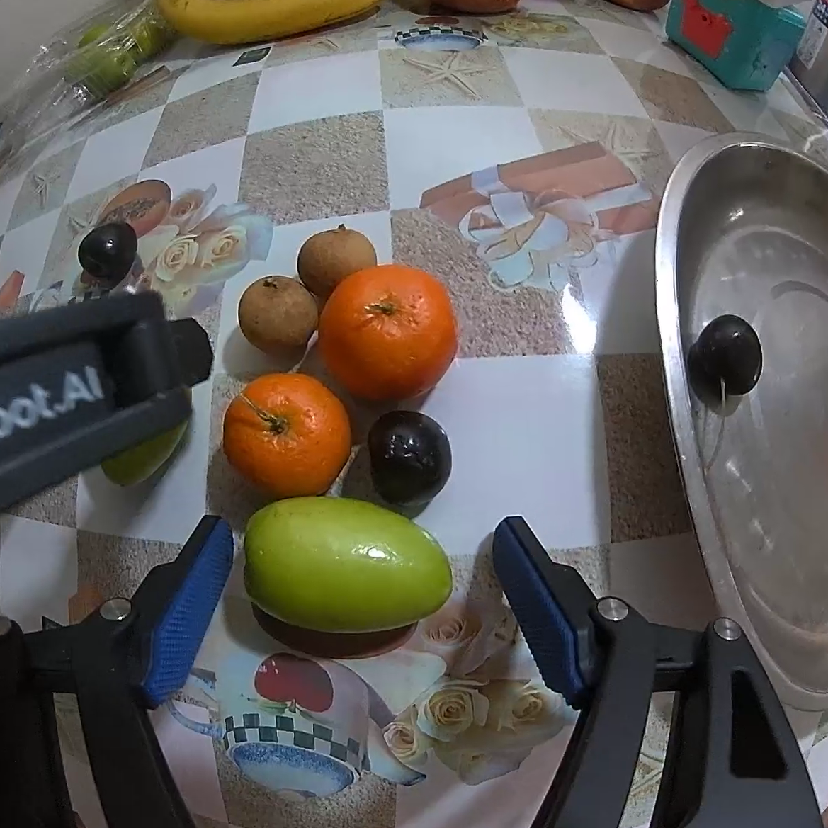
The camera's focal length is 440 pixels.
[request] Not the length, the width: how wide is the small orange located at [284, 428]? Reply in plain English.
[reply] 1.4 inches or so.
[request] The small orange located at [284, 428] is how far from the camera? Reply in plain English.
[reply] Approximately 4.4 inches.
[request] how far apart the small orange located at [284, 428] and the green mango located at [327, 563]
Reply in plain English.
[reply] Straight line: 1.4 inches.
